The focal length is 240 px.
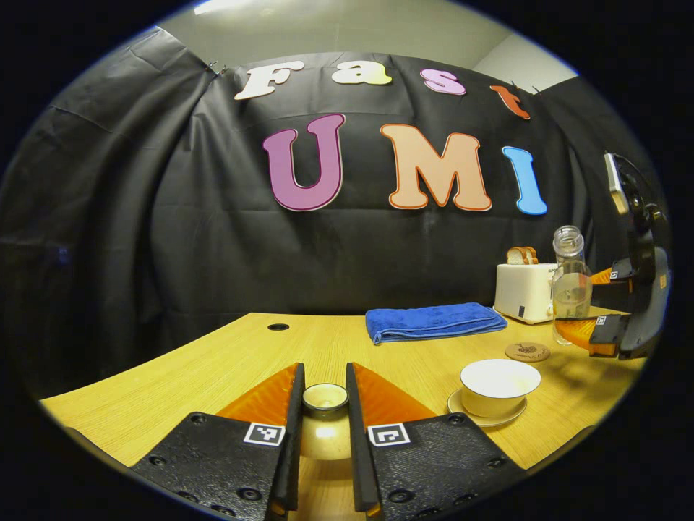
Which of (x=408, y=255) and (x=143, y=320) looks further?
(x=408, y=255)

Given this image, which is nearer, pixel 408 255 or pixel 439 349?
pixel 439 349

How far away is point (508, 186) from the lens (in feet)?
1.95

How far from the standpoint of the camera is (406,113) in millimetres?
610

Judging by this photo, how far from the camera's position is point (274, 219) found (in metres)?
0.66

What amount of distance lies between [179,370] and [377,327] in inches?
15.46

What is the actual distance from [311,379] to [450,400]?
0.19m

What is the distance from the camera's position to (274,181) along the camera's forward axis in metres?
0.64

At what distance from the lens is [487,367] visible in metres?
0.18

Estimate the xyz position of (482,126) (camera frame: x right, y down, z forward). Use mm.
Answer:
(501, -540, 591)

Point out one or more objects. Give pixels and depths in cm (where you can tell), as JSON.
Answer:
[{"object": "bare wooden table", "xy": [212, 369], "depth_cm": 26.4}, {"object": "coaster", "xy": [527, 352]}, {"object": "folded blue towel", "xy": [434, 320], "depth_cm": 51.4}, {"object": "toaster", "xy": [524, 291], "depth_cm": 44.1}]

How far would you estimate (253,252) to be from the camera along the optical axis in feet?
2.14

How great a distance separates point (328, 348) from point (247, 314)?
357mm

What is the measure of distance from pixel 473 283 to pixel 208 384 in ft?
2.29

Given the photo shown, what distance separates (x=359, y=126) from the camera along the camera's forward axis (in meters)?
0.62

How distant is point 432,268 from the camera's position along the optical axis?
0.63 m

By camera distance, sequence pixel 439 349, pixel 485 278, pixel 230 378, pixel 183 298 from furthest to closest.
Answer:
pixel 485 278 > pixel 183 298 > pixel 439 349 > pixel 230 378

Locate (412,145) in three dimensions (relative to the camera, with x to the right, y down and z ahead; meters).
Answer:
(0.204, -0.391, 0.597)
